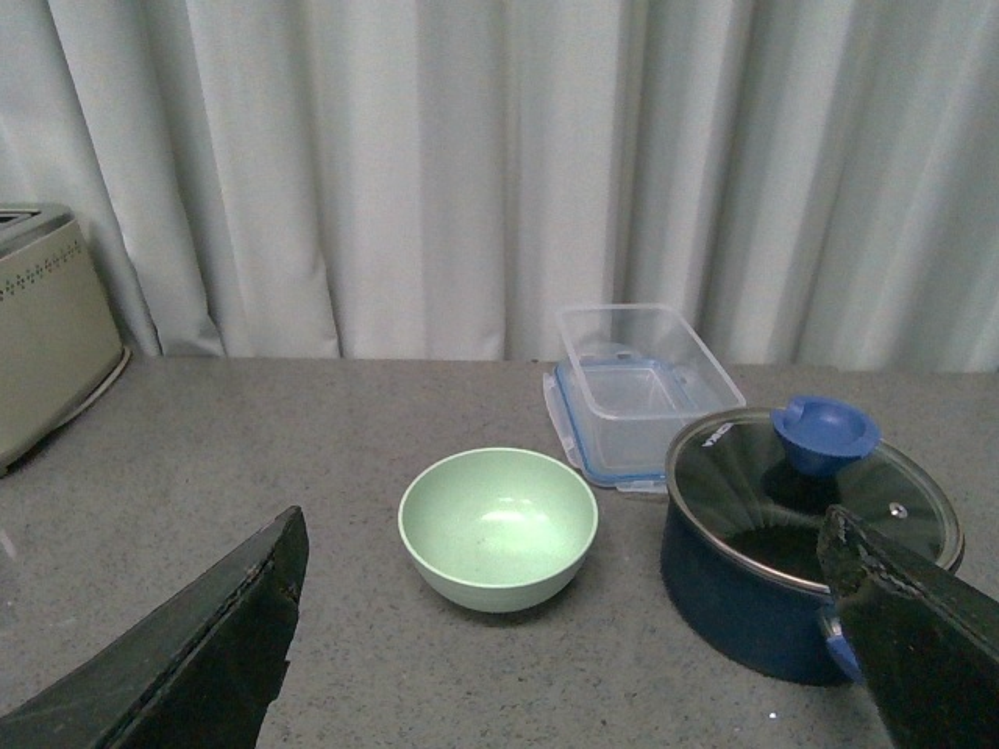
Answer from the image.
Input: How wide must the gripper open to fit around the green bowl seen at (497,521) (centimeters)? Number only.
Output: 13.1
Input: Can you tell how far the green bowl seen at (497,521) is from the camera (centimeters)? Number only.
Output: 48.2
